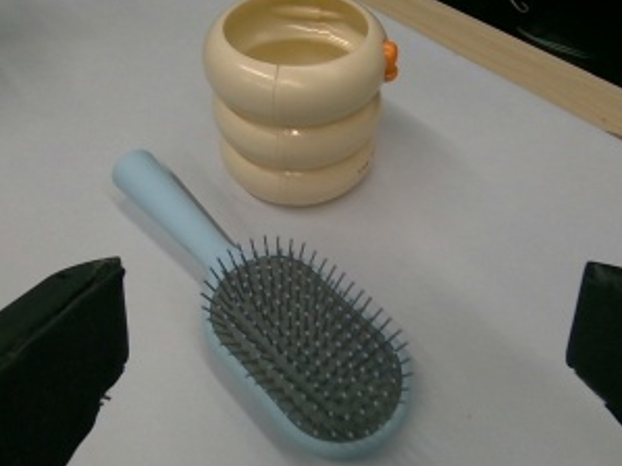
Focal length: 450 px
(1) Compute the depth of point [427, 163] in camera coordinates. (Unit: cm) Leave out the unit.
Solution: 32.0
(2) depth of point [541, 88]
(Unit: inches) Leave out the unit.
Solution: 15.9
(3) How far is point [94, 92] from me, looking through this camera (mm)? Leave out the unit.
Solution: 367
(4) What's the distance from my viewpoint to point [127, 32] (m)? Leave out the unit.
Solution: 0.422
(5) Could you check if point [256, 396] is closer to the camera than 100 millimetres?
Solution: No
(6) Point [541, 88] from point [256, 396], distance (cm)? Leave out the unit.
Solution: 36.2
